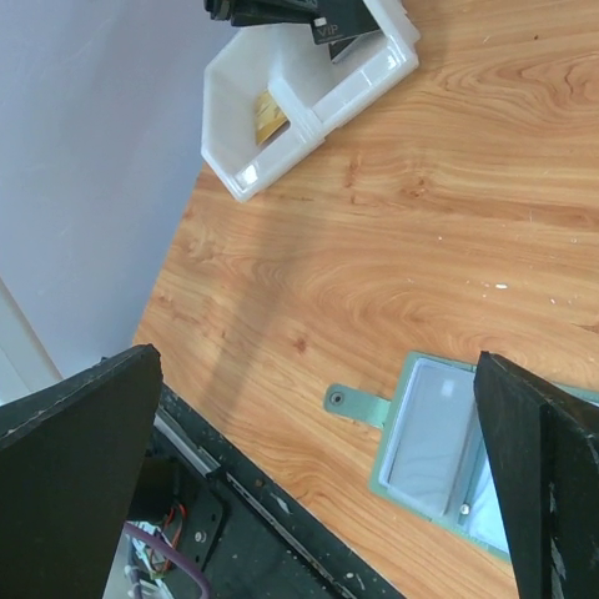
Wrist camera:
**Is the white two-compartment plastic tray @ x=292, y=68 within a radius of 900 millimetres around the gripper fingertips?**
yes

